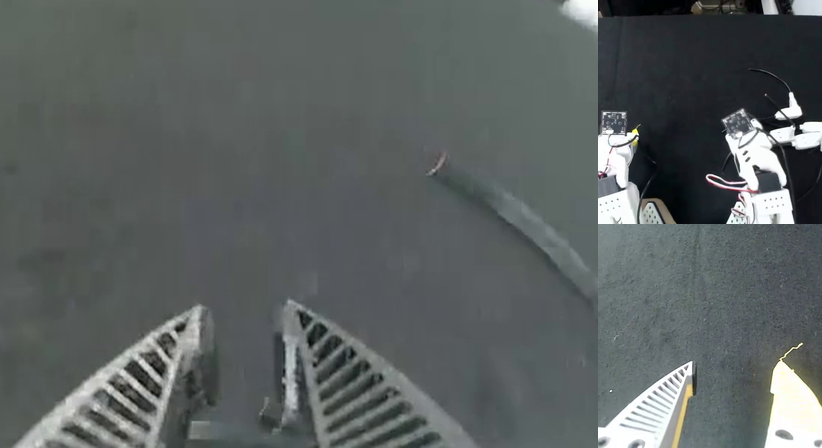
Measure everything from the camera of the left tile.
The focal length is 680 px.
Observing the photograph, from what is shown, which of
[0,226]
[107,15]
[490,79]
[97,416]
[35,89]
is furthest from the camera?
[490,79]

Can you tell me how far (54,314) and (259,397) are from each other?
6.4 centimetres

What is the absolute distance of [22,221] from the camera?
0.646ft

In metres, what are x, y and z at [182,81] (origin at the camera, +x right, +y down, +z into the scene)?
(-0.043, -0.053, 0.251)

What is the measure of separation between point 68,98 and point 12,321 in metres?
0.082

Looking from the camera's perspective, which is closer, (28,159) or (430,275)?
(28,159)

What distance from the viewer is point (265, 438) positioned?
19.5cm

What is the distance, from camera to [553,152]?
32.6cm

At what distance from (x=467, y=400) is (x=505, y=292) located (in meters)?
0.053

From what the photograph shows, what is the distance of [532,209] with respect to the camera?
298mm

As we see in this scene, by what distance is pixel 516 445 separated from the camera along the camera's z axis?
0.231 meters

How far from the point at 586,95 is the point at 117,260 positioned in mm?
272

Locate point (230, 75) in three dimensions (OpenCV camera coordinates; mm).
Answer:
(-27, -57, 263)

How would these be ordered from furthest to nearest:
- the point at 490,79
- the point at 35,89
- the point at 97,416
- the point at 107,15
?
the point at 490,79 → the point at 107,15 → the point at 35,89 → the point at 97,416

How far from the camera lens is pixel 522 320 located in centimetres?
26.2

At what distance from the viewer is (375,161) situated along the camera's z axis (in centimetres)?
27.3

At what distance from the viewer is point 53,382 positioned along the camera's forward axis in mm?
178

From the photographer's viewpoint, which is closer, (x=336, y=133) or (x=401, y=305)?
(x=401, y=305)

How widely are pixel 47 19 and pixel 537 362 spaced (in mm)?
216

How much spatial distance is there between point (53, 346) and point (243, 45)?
14.6 cm

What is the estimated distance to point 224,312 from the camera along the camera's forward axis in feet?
0.687

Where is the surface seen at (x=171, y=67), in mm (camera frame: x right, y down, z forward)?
(-47, -58, 252)
